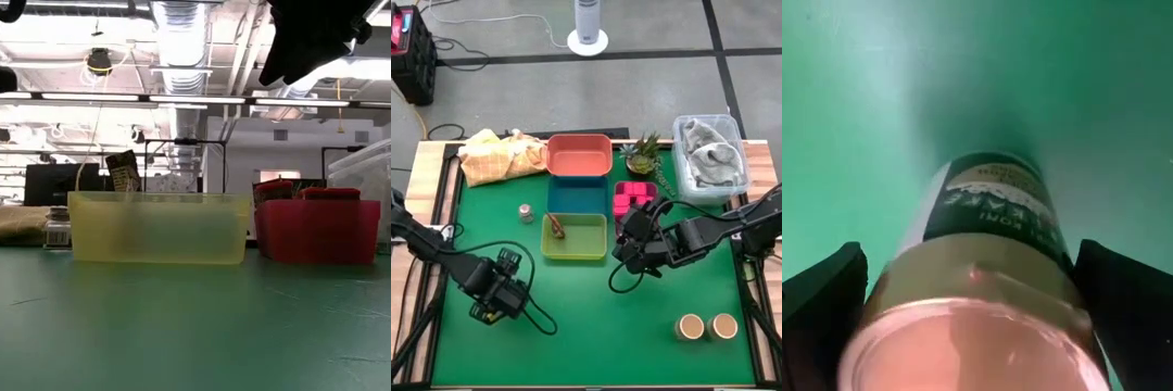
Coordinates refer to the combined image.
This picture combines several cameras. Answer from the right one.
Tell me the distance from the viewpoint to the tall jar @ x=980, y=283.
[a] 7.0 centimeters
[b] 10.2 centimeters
a
